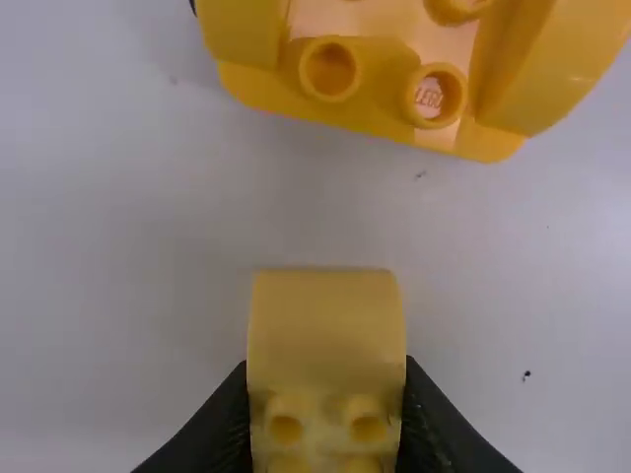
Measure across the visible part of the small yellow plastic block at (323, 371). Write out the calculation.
Actual size ≈ 3.1 cm
Edges: (247, 371), (404, 371)
Apparent size = 404 − 247 = 157 px
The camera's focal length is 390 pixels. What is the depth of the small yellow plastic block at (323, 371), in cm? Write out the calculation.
Distance from the camera = focal length × actual size / apparent size = 390 × 3.1 / 157 = 7.7 cm
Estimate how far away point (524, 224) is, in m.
0.089
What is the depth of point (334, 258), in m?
0.091
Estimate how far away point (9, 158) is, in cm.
8.3
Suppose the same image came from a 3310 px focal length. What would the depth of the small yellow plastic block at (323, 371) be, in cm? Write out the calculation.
Distance from the camera = focal length × actual size / apparent size = 3310 × 3.1 / 157 = 65.4 cm
